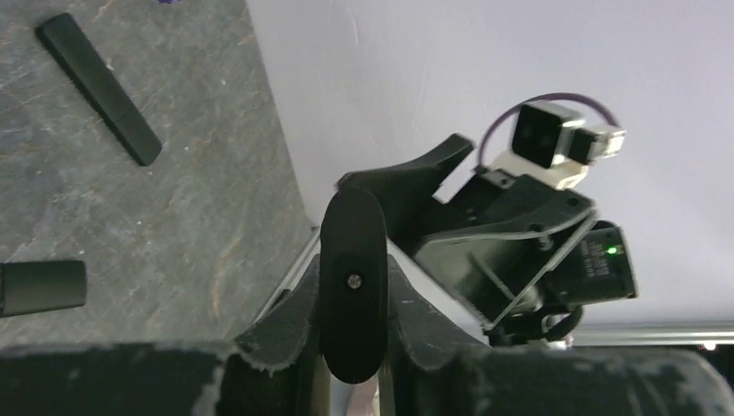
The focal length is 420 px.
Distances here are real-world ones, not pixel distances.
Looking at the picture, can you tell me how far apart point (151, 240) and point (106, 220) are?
0.058 m

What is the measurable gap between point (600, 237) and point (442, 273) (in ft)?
0.547

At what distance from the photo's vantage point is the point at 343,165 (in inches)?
32.62

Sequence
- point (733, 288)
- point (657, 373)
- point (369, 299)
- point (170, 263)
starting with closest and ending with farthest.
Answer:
point (657, 373) → point (369, 299) → point (170, 263) → point (733, 288)

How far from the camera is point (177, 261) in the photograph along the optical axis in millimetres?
481

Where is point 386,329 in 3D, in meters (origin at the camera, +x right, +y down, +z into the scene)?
(0.004, 0.027, 0.095)

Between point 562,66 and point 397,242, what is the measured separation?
534mm

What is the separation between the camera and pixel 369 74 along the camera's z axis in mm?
749

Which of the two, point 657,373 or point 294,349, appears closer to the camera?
point 657,373

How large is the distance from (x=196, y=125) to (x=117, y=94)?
13.1 centimetres

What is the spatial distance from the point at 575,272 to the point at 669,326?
2.277 ft

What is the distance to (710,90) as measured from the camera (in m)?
0.654

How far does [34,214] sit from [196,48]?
0.315 m

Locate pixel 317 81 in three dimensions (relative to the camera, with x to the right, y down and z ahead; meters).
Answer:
(-0.091, -0.230, 0.769)

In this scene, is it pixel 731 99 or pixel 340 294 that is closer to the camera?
pixel 340 294

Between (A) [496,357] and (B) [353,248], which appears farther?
(B) [353,248]

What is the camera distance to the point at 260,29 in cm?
73.4

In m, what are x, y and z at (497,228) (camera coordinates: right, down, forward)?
(0.074, 0.012, 0.240)

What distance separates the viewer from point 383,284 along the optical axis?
0.324 ft

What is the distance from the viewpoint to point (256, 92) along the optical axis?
0.705 metres

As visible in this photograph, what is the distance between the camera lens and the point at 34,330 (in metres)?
0.322

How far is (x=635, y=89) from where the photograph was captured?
674 millimetres

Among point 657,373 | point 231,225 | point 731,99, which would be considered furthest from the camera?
point 731,99
